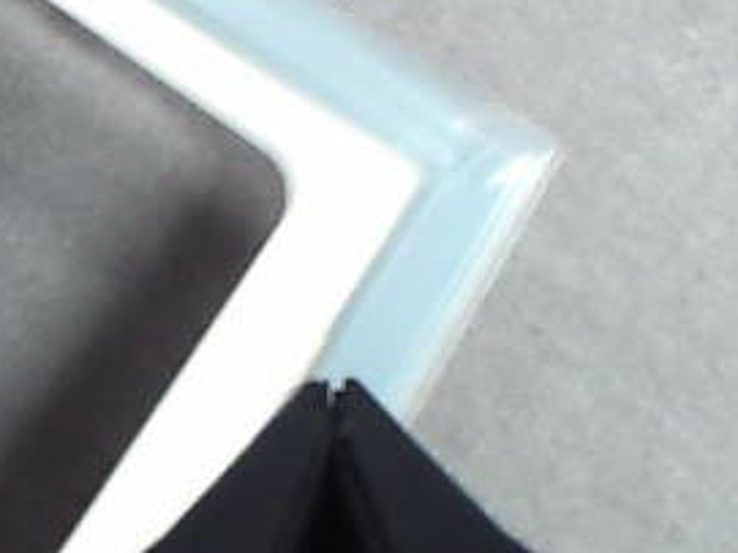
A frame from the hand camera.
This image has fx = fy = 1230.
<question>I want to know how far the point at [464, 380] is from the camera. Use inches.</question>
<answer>12.1 in</answer>
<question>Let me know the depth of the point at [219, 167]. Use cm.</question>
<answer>30.0 cm</answer>
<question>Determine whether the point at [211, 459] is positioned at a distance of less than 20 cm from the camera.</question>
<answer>no</answer>
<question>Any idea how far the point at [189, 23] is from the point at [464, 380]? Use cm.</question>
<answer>11.0 cm</answer>
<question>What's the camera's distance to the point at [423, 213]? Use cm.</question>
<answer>26.6 cm</answer>
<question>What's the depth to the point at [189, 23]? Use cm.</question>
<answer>26.5 cm</answer>
